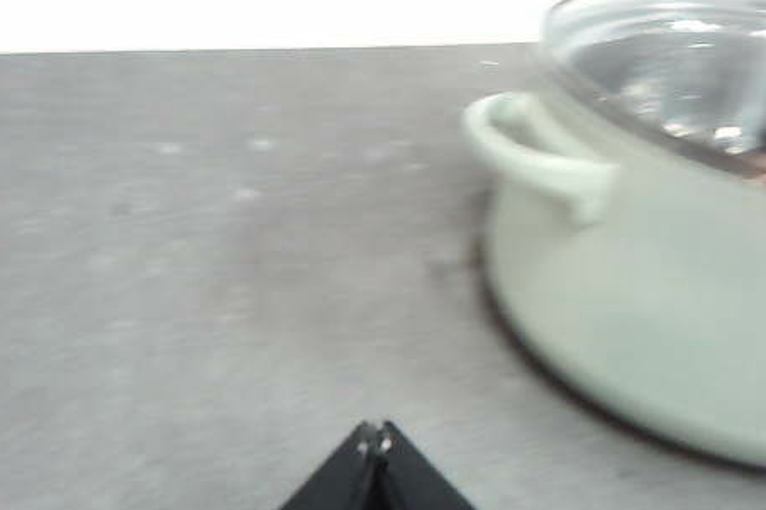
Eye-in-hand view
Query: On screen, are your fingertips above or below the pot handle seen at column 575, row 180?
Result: Below
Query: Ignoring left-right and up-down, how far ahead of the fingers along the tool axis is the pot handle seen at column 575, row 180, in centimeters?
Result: 17 centimeters
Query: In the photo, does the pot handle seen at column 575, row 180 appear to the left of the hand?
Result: No
